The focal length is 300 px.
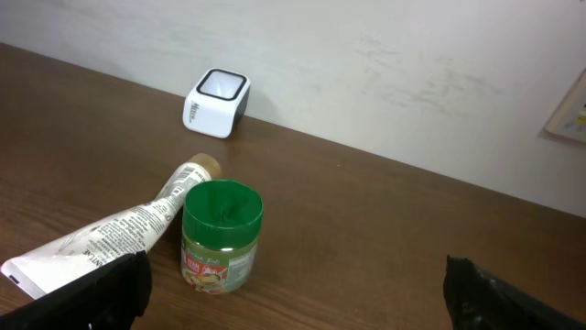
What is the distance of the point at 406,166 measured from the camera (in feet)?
1.987

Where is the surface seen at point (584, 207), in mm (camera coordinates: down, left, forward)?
(87, -584, 586)

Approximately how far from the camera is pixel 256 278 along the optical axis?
294 mm

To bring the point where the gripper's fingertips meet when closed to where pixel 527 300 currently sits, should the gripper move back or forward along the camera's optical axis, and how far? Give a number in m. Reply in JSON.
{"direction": "back", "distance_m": 0.029}

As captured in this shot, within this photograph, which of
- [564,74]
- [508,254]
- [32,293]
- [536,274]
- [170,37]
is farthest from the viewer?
[170,37]

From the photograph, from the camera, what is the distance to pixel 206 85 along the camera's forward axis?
53.9cm

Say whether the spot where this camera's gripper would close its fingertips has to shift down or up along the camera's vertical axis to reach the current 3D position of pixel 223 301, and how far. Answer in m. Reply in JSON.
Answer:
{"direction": "down", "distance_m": 0.088}

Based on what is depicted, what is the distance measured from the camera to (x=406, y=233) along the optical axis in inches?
16.29

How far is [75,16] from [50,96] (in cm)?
23.3

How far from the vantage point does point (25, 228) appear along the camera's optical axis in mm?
283

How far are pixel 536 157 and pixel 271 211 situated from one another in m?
0.529

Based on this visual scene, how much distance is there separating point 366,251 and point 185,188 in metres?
0.225

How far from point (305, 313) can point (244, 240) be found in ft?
0.315

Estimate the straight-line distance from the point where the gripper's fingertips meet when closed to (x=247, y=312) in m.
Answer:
0.195

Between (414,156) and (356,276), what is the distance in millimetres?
368

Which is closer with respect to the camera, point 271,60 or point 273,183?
point 273,183

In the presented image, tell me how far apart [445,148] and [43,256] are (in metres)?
0.627

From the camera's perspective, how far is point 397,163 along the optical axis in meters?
0.611

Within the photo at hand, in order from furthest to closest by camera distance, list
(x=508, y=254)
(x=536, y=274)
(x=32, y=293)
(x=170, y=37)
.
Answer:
(x=170, y=37) → (x=508, y=254) → (x=536, y=274) → (x=32, y=293)

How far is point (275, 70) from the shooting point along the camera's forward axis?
596mm

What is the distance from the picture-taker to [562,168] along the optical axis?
562 millimetres

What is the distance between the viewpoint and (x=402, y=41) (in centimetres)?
52.5

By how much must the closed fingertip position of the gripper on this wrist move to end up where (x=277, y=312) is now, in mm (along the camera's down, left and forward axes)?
(99, 11, 172)

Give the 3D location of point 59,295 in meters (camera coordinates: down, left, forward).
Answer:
(0.030, 0.052, 0.066)

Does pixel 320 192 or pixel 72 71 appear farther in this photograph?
pixel 72 71

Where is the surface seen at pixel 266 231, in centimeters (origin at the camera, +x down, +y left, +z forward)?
(8.0, 2.8, 35.4)
